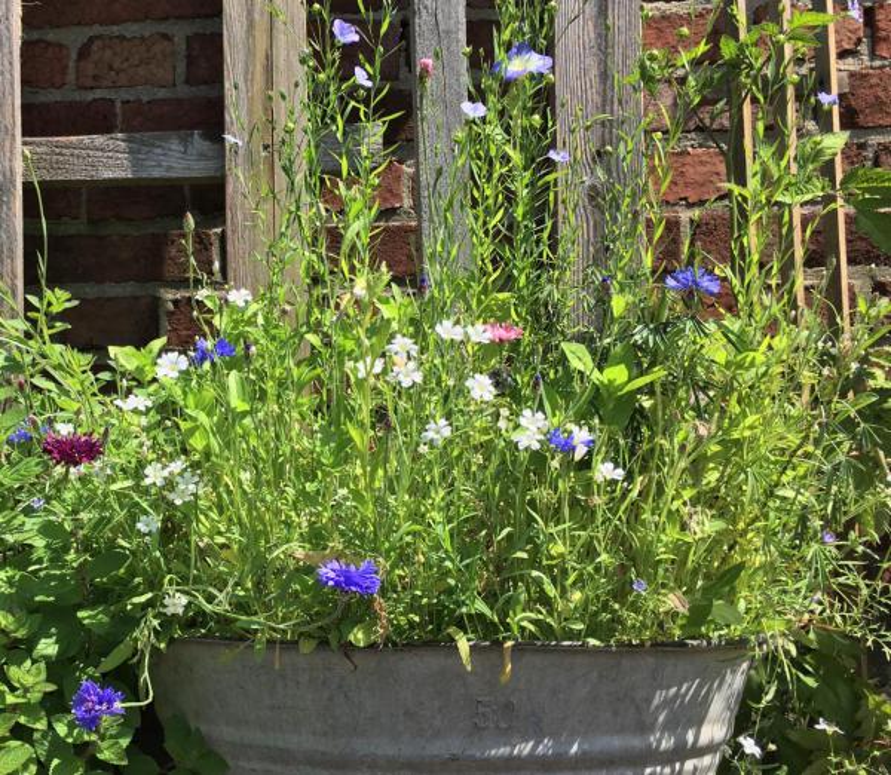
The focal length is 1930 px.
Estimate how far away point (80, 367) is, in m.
1.771
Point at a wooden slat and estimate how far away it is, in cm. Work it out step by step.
Location: (128, 158)
Edges: (31, 158), (223, 156)
Size in the image = sqrt((223 - 31)^2 + (158 - 156)^2) = 192 px
Real size: about 21.3 cm
Distance = focal length * real size / size in the image = 1930 * 21.3 / 192 = 214.1 cm
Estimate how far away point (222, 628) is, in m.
1.577
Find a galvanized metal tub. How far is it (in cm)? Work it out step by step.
Location: (456, 708)
Edges: (158, 704), (732, 713)
Size in the image = sqrt((732 - 158)^2 + (713 - 704)^2) = 574 px
Real size: about 46.0 cm
Distance = focal length * real size / size in the image = 1930 * 46.0 / 574 = 154.7 cm
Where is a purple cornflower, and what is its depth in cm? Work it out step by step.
Location: (523, 63)
Edges: (493, 67), (553, 60)
Size in the image = sqrt((553 - 493)^2 + (67 - 60)^2) = 60 px
Real size: about 5.1 cm
Distance = focal length * real size / size in the image = 1930 * 5.1 / 60 = 164.1 cm
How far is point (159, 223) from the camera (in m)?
2.226
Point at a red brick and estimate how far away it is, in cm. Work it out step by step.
Location: (122, 257)
Edges: (25, 263), (219, 254)
Size in the image = sqrt((219 - 25)^2 + (263 - 254)^2) = 194 px
Real size: about 22.3 cm
Distance = focal length * real size / size in the image = 1930 * 22.3 / 194 = 221.9 cm
